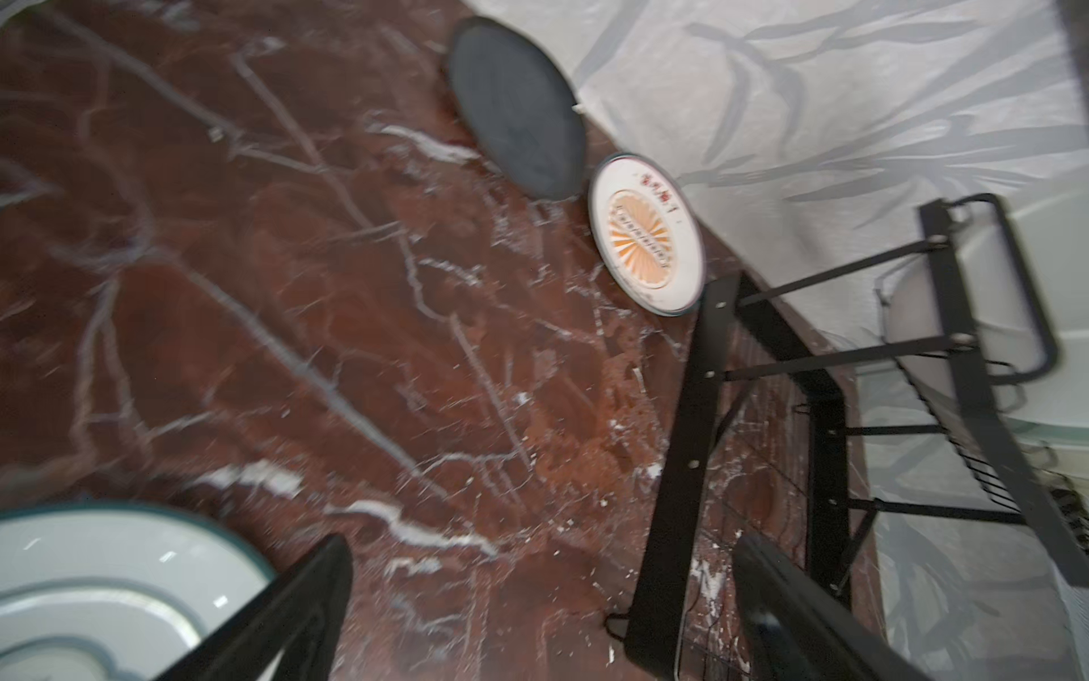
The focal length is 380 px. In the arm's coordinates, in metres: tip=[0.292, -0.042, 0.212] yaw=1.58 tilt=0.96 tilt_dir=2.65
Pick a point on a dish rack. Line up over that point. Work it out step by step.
Dish rack: pixel (988, 436)
Spot straight below the gripper: (365, 512)
Gap right in the image: about 0.303 m
Gap up in the image: about 0.040 m
Image right, in the arm's axes = (cos(yaw), sin(yaw)) = (cos(1.58), sin(1.58)) = (-0.009, 1.000)
Image up, in the arm's axes = (-sin(yaw), cos(yaw)) = (-1.000, -0.009)
Move = gap right * image right + gap up * image up = 0.303 * (-0.009, 1.000) + 0.040 * (-1.000, -0.009) = (-0.043, 0.303) m
Goal = tip + move = (0.292, -0.042) + (-0.043, 0.303) = (0.249, 0.261) m
Length of the move = sqrt((-0.043)^2 + 0.303^2) = 0.306 m
Lined up to begin with (within 0.02 m)? 0.306 >= 0.02, so no
